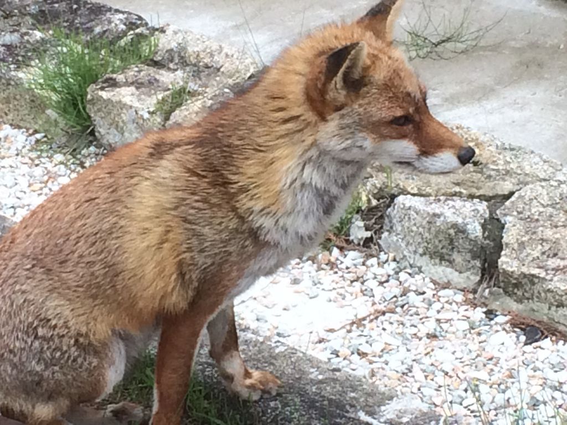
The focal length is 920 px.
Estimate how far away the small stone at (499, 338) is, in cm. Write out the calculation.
Edge pixels: (489, 343), (507, 334)
Real span: about 9.2 cm
Span in pixels = sqrt((507 - 489)^2 + (343 - 334)^2) = 20 px
Distance from the camera = focal length * real span / span in pixels = 920 * 9.2 / 20 = 423.2 cm
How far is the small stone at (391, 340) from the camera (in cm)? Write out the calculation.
Edge pixels: (381, 335), (401, 344)
Real span: about 10.3 cm
Span in pixels = sqrt((401 - 381)^2 + (344 - 335)^2) = 22 px
Distance from the camera = focal length * real span / span in pixels = 920 * 10.3 / 22 = 430.7 cm
